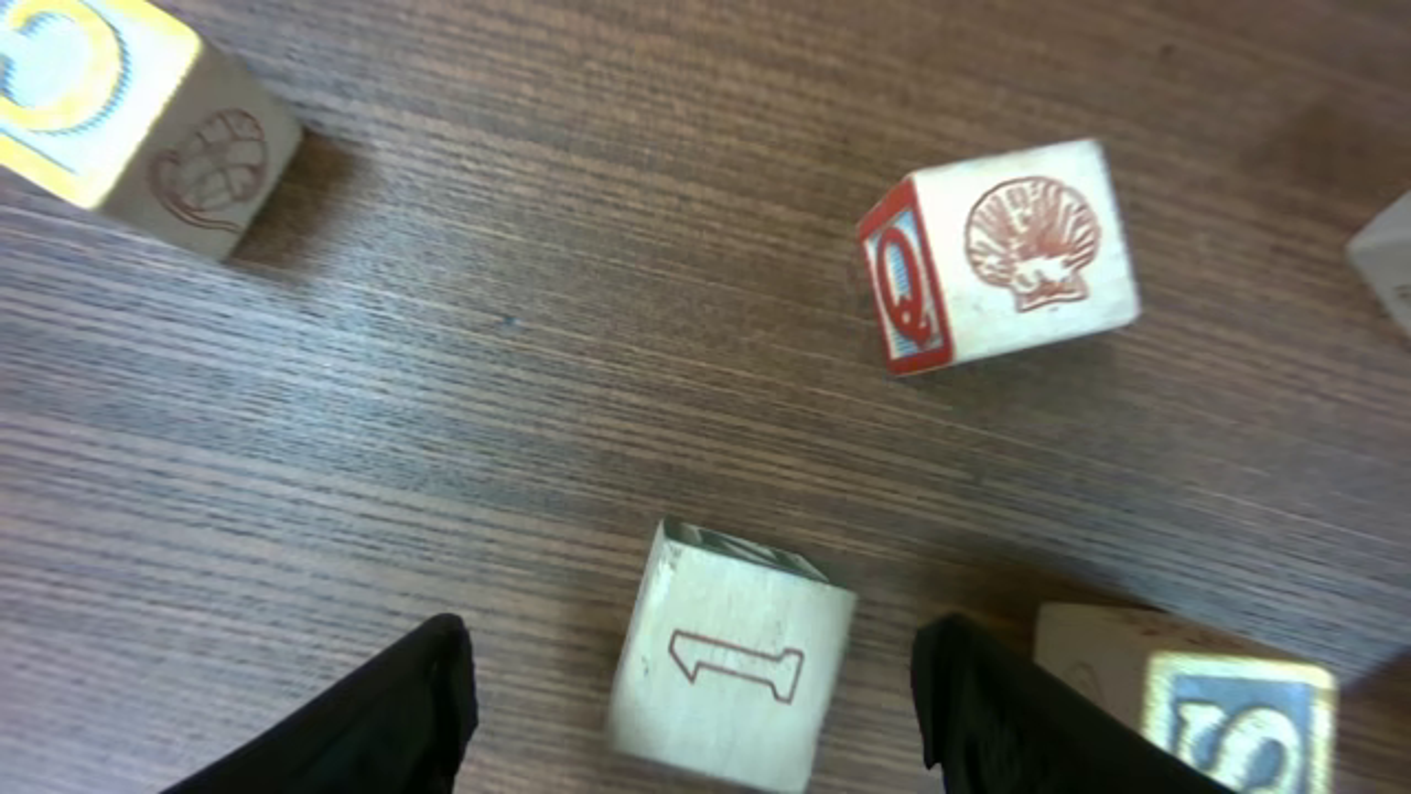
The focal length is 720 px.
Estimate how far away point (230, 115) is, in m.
0.112
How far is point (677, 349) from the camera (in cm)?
13.5
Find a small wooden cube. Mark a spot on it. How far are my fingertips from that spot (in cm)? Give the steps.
Where the fingertips would meet: pixel (700, 652), depth: about 9.5 cm
Small wooden cube: pixel (741, 618), depth: about 10.5 cm
Forward = object depth - fingertip depth = 10.5 - 9.5 = 1.0 cm
Right of the fingertips: about 0.6 cm
Down from the fingertips: about -0.2 cm
Straight-line distance = sqrt(forward^2 + right^2 + down^2) = sqrt(1.0^2 + 0.6^2 + (-0.2)^2) = 1.2 cm
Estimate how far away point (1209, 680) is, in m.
0.105
